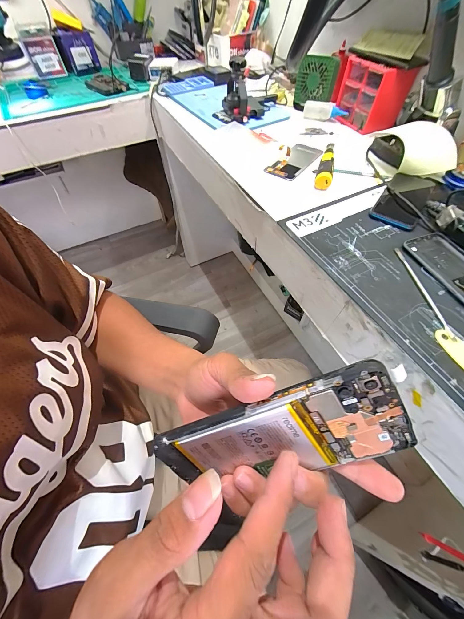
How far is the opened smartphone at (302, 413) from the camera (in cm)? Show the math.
Edge pixels: (166, 466), (398, 390)
Real size across the line of sight ~ 15.8 cm
Size in the image = sqrt((398 - 166)**2 + (466 - 390)**2) = 244 px
Focal length ~ 250 px
Depth = focal length * real size / size in the image = 250 * 15.8 / 244 = 16.2 cm
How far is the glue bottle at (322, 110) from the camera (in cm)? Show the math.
Edge pixels: (303, 109), (348, 113)
Real size across the line of sight ~ 11.9 cm
Size in the image = sqrt((348 - 303)**2 + (113 - 109)**2) = 45 px
Depth = focal length * real size / size in the image = 250 * 11.9 / 45 = 66.1 cm
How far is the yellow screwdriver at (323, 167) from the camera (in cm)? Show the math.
Edge pixels: (329, 143), (322, 190)
Real size across the line of sight ~ 9.9 cm
Size in the image = sqrt((329 - 322)**2 + (190 - 143)**2) = 48 px
Depth = focal length * real size / size in the image = 250 * 9.9 / 48 = 51.6 cm
